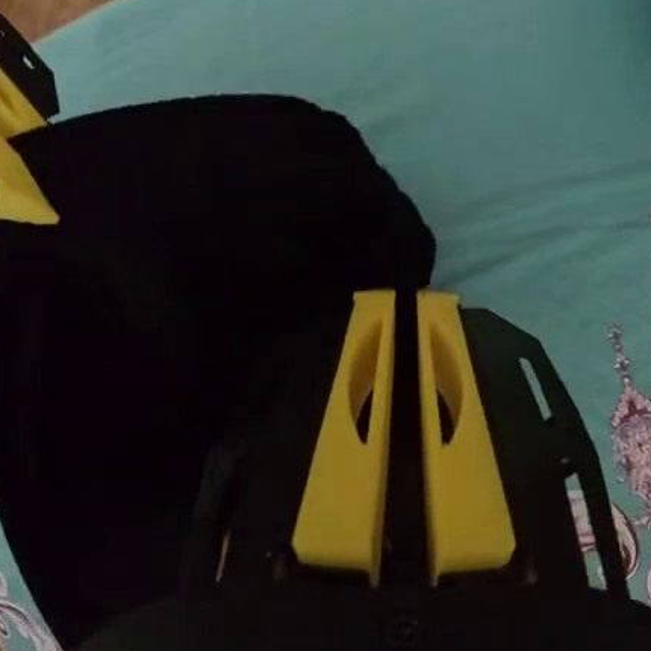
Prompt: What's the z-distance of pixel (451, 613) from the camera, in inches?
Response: 1.8 in

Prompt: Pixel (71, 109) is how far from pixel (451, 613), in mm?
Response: 427 mm

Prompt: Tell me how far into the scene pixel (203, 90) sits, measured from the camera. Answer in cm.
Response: 29.4 cm

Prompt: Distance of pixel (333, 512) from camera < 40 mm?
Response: Nope

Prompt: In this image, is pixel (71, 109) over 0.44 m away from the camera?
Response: Nope

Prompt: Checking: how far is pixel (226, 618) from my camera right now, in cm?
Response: 5.0 cm

